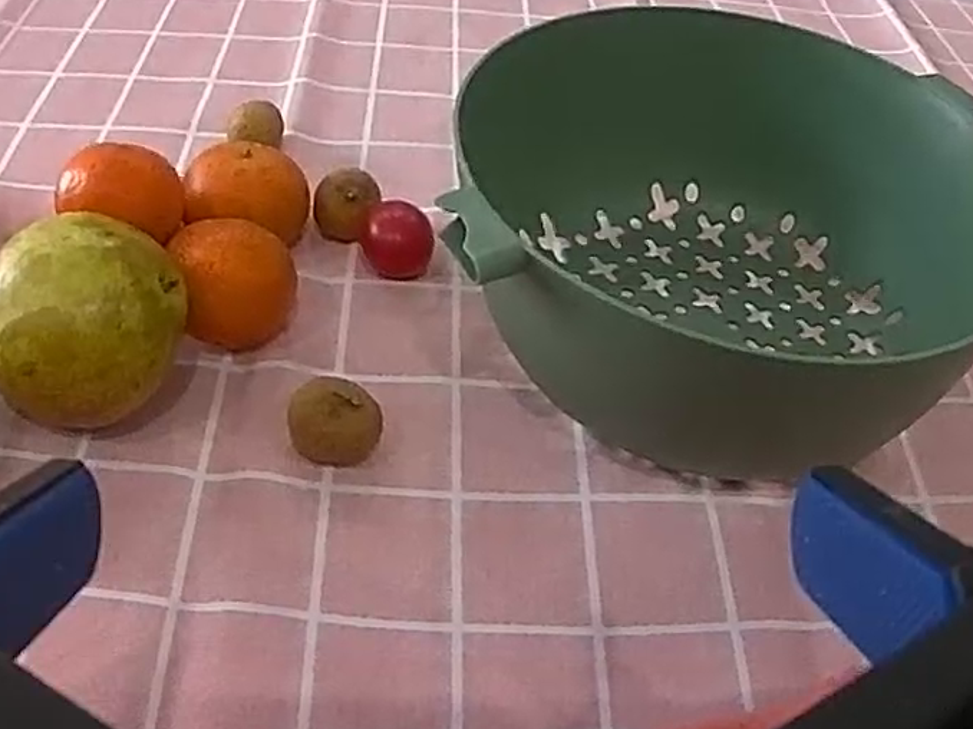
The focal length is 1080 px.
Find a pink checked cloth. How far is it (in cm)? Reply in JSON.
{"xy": [485, 580], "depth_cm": 28.7}
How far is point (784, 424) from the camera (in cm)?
27.3
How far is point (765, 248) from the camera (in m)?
0.416
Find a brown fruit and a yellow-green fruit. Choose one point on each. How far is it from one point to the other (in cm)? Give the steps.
Brown fruit: pixel (335, 418), depth ≈ 30.6 cm
Yellow-green fruit: pixel (79, 314), depth ≈ 28.1 cm
Difference in the image plane ≈ 7.5 cm
Depth difference = 30.6 - 28.1 = 2.5 cm
Total distance = sqrt(difference in the image plane^2 + depth difference^2) = sqrt(7.5^2 + 2.5^2) = 7.9 cm
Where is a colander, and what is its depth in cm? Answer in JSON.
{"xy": [741, 237], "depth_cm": 42.1}
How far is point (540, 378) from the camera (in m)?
0.316
